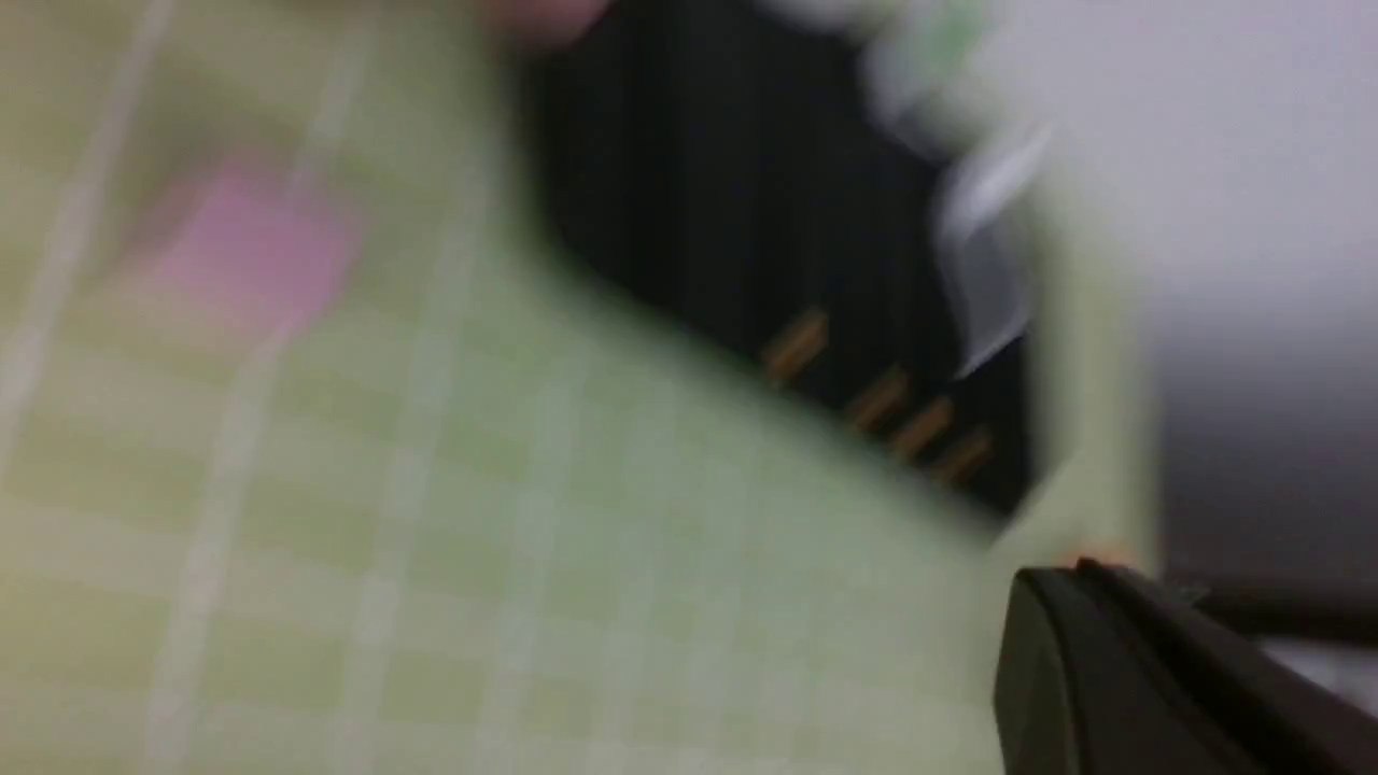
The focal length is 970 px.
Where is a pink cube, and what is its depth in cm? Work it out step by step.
Pixel: (245, 245)
Endpoints: (151, 212), (330, 301)
Span in the image = sqrt((330 - 151)^2 + (301 - 212)^2) = 200 px
Real span ≈ 4.5 cm
Depth = focal length * real span / span in the image = 970 * 4.5 / 200 = 21.8 cm
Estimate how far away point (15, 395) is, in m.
0.208
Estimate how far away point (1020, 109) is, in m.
0.750
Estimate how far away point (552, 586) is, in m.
0.323
